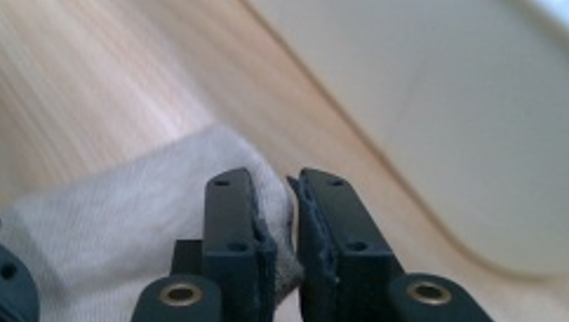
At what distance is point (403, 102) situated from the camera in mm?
142

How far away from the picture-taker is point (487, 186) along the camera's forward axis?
0.13m

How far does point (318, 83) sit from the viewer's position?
0.18 metres

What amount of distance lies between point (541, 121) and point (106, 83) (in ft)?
0.42

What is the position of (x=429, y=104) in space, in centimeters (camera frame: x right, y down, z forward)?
(3.6, -1.4, 13.3)

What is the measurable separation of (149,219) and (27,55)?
112 millimetres

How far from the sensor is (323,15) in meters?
0.15

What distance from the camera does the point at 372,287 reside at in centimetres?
7.2

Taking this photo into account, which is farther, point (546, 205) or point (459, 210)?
point (459, 210)

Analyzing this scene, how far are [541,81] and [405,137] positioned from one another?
0.05m

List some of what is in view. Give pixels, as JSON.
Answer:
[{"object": "cloth", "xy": [123, 212]}]

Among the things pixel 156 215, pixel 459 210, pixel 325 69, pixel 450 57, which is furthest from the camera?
pixel 325 69

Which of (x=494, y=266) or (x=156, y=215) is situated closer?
(x=156, y=215)

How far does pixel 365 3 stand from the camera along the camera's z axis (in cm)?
13.6

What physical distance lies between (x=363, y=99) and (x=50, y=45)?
11.0 cm

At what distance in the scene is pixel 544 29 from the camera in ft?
0.32

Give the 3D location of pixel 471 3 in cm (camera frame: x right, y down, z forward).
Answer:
(3.7, -3.1, 10.7)

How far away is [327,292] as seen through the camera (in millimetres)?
74
